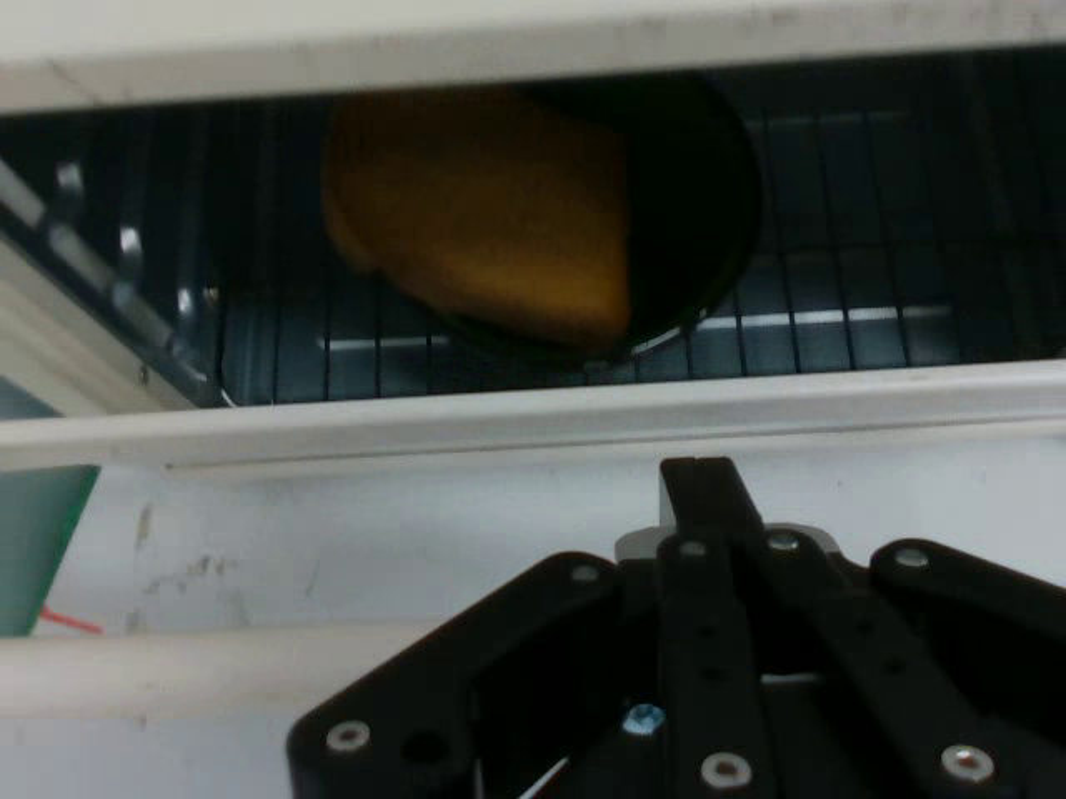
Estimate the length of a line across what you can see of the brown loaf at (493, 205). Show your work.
True size ≈ 13.3 cm
Endpoints: (323, 160), (625, 241)
Apparent size = √((625 - 323)² + (241 - 160)²) = 313 px
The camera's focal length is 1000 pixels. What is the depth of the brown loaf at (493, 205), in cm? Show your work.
Depth = focal length · true size / apparent size = 1000 · 13.3 / 313 = 42.5 cm
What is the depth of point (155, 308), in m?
0.399
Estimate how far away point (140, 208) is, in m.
0.393
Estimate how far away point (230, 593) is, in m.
0.489
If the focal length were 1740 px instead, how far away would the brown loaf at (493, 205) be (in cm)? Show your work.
Depth = focal length · true size / apparent size = 1740 · 13.3 / 313 = 73.9 cm
